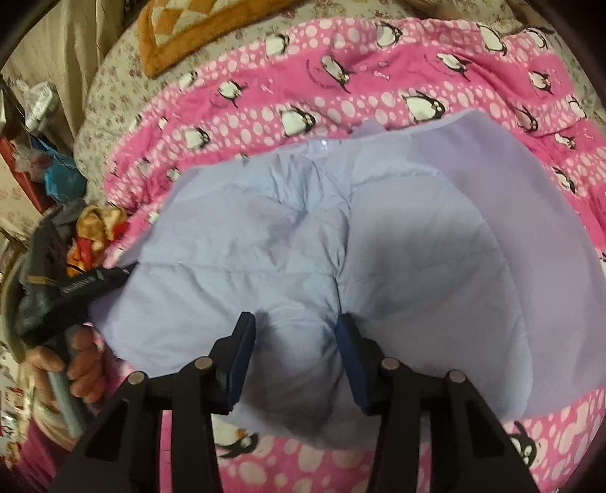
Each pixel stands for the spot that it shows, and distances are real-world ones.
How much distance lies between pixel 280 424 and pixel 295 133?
1.100 feet

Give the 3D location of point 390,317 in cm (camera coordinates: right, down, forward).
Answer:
(4.9, 3.0, 10.7)

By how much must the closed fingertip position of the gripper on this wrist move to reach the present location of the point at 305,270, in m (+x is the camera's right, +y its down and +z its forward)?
(0.007, -0.030, 0.012)

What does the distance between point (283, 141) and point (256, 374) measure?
0.310 meters

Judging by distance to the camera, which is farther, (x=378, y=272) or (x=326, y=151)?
(x=326, y=151)

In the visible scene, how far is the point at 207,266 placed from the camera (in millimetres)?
159

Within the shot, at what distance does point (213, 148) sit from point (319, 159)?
9.56 inches

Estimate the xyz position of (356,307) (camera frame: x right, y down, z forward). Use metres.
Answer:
(0.034, 0.026, 0.118)

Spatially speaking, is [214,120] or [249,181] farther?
[214,120]

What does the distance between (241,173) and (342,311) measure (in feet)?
0.509

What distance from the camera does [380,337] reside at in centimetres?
10.4

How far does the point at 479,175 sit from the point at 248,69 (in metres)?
0.355

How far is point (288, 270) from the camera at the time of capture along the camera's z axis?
0.473 ft

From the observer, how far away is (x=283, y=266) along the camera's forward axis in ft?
0.482

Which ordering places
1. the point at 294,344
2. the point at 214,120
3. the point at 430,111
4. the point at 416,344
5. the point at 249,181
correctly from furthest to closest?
the point at 214,120 → the point at 430,111 → the point at 249,181 → the point at 294,344 → the point at 416,344

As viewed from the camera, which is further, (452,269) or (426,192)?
(426,192)

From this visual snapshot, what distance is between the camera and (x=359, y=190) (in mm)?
157

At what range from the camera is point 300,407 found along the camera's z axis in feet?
0.333

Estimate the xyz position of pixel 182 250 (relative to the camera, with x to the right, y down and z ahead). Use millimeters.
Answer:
(-89, -7, 172)

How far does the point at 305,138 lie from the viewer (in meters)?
0.299

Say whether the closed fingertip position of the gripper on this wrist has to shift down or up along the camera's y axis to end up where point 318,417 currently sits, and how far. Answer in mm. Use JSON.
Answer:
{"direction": "down", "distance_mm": 45}

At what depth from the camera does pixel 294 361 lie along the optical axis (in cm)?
11.3

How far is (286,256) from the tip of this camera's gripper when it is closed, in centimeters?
4.4

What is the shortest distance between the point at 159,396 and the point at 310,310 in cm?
8.8

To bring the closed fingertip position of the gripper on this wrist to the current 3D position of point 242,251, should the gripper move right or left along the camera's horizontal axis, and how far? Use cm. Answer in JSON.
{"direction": "left", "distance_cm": 3.6}

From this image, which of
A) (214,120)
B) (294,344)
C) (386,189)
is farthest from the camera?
(214,120)

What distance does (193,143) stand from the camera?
34.8 cm
